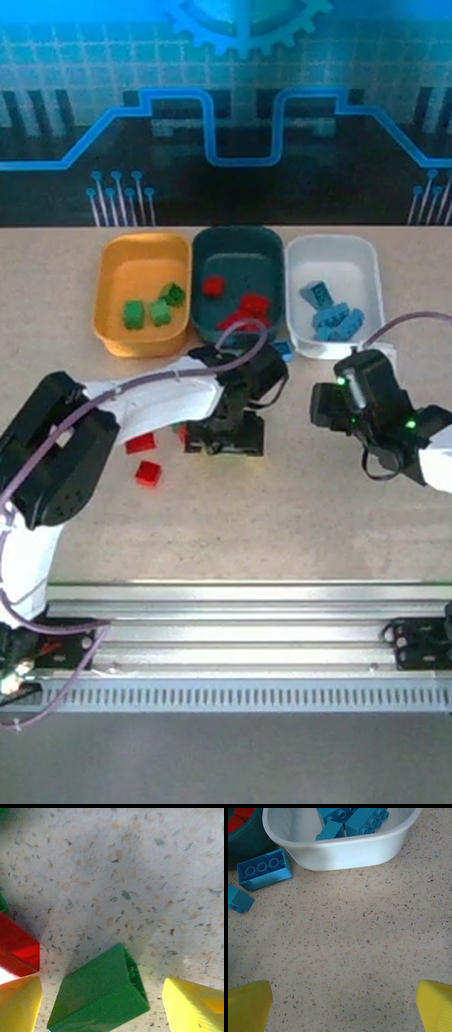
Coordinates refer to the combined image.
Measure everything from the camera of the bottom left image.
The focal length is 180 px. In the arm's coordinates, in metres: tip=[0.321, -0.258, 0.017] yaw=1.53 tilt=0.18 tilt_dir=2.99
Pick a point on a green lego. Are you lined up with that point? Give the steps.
Green lego: at (99, 994)
Where the gripper would land: (102, 986)
Error right in the image: about -0.002 m
Error up in the image: about 0.015 m, ignoring height (the point only appears below the landing spot because of the viewpoint)
Image right, in the arm's axes = (cos(yaw), sin(yaw)) = (cos(1.53), sin(1.53)) = (0.041, 0.999)
Image up, in the arm's axes = (-sin(yaw), cos(yaw)) = (-0.999, 0.041)
Move = error right * image right + error up * image up = -0.002 * (0.041, 0.999) + 0.015 * (-0.999, 0.041) = (-0.015, -0.001) m
Goal = tip + move = (0.321, -0.258) + (-0.015, -0.001) = (0.306, -0.259) m
Length of the move = sqrt((-0.015)^2 + (-0.001)^2) = 0.015 m
Lined up (within 0.02 m)? 0.015 < 0.02, so yes
